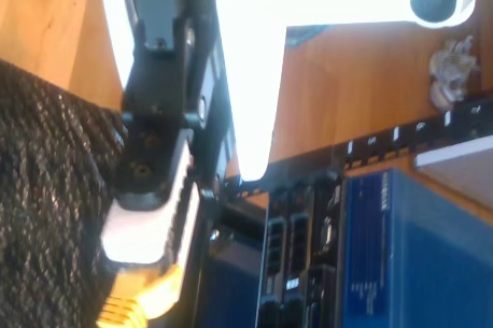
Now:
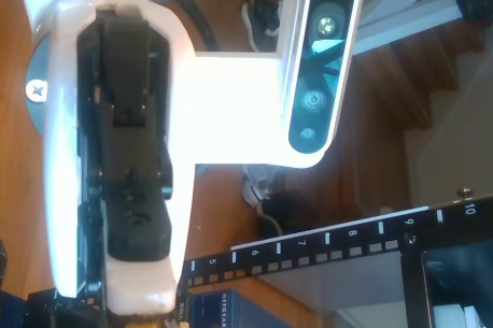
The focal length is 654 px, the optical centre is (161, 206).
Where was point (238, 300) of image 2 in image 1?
[401, 178]
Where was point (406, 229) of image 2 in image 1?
out of view
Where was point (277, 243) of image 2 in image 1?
[447, 114]
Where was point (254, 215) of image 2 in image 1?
hidden
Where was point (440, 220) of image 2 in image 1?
out of view
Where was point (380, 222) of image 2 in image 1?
out of view
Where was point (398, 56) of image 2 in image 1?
out of view
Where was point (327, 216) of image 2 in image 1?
out of view
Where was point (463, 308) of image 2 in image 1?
out of view
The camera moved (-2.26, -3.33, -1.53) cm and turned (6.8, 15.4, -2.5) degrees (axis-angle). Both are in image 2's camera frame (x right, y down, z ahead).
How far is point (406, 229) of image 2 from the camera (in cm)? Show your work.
Match in image 1: out of view, so can't triangulate
Estimated depth ≈ 50.7 cm
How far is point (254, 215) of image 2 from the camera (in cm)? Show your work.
Match in image 1: hidden, so can't triangulate
Estimated depth ≈ 382.1 cm
